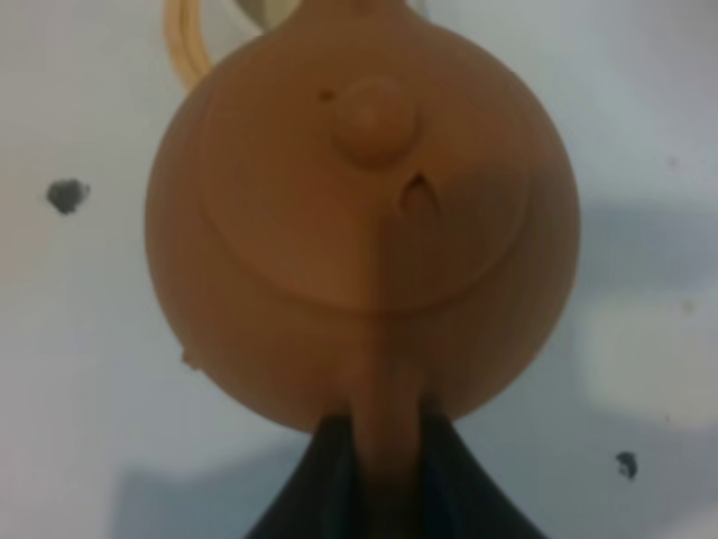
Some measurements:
Of the two, the spot at (221, 450) and the spot at (599, 282), the one nearest the camera is the spot at (221, 450).
The vector from the spot at (595, 337) to the spot at (221, 450) has a length of 4.8 inches.
The spot at (657, 171) and the spot at (620, 386) are 3.0 inches apart.
The distance between the camera and the spot at (620, 386) comes out to 8.7 inches.
Relative to the camera, the spot at (34, 240) sits at a depth of 7.1 inches.
The spot at (595, 337) sits 8.7 inches from the camera.
The spot at (571, 305) sits 8.7 inches from the camera.
